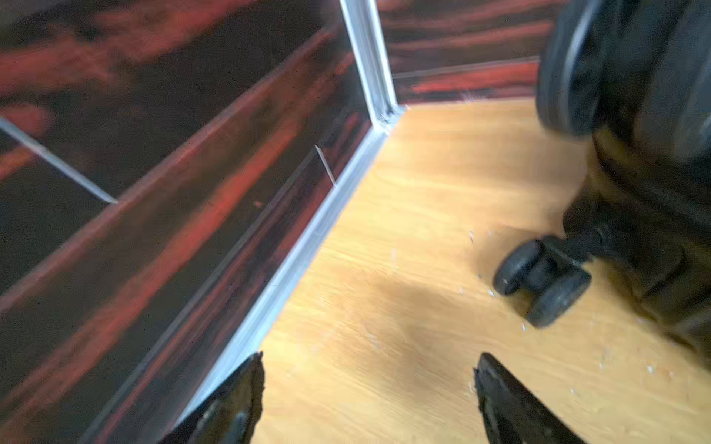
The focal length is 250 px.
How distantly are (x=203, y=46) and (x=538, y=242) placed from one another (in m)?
0.34

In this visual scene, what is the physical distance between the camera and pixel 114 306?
207 millimetres

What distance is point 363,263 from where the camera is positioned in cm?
27.8

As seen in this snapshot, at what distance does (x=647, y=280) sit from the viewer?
0.16 meters

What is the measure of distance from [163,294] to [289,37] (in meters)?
0.31

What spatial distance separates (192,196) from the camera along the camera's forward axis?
0.24 meters

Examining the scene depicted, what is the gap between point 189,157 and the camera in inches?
9.31

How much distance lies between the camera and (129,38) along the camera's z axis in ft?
0.63

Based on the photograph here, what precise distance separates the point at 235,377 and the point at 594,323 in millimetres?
236

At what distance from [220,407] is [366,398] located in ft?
0.53

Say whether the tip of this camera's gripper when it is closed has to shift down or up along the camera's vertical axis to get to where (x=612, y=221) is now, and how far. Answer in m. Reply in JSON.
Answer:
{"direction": "up", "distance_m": 0.051}

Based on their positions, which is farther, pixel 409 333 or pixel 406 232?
pixel 406 232

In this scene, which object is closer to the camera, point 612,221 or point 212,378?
point 612,221

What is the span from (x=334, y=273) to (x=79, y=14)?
10.81 inches

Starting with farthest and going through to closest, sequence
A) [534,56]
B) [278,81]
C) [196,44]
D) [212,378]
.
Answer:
[534,56] > [278,81] > [212,378] > [196,44]

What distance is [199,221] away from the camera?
0.825ft

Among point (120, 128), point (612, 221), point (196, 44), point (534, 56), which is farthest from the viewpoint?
point (534, 56)

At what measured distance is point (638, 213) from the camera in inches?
5.91

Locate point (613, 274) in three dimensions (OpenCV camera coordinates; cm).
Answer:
(20.1, 3.9, 19.5)

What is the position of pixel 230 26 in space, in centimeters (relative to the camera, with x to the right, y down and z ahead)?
(-13.1, -18.7, 25.2)

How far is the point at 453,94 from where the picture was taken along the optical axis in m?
0.43

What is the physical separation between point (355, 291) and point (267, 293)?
0.12m

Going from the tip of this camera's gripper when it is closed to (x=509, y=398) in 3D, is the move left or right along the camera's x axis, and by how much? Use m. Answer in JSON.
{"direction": "right", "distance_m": 0.044}

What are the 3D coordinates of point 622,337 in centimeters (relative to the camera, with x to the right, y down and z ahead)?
(18.3, 7.5, 17.2)

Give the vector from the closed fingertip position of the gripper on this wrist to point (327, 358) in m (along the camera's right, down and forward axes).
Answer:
(-0.029, 0.066, 0.130)

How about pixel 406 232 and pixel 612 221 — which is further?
pixel 406 232

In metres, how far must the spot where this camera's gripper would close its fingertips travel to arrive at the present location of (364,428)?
0.13
